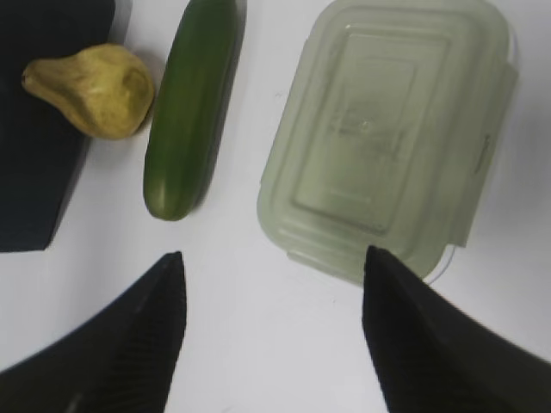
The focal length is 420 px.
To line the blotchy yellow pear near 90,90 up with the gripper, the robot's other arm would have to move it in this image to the right.
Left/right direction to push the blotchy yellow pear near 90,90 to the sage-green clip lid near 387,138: right.
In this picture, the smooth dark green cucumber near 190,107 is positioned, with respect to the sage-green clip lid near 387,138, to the left.
